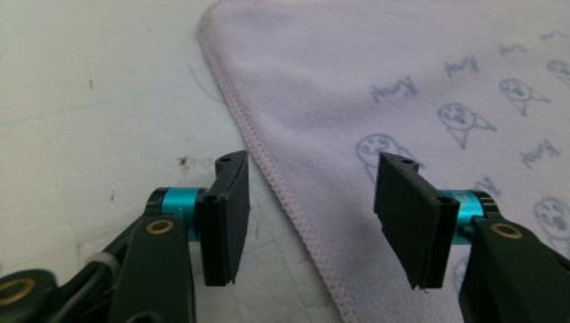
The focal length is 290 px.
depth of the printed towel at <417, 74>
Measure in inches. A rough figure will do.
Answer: 6
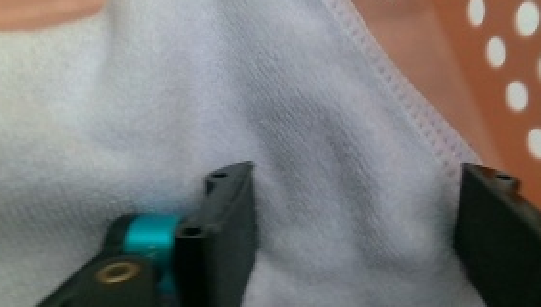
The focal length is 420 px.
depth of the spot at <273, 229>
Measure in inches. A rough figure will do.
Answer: 4
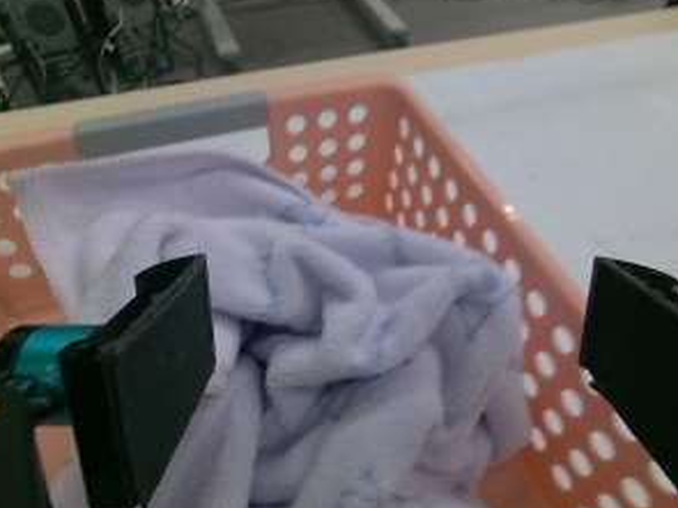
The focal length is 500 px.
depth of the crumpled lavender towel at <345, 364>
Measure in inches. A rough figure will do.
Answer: 5
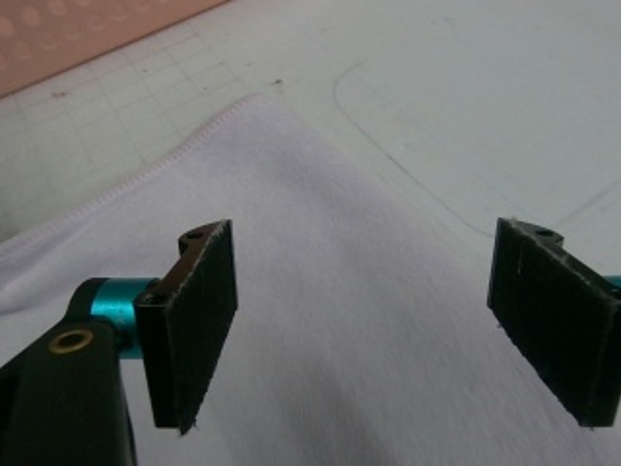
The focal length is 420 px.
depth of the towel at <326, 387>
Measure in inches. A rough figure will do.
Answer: 6
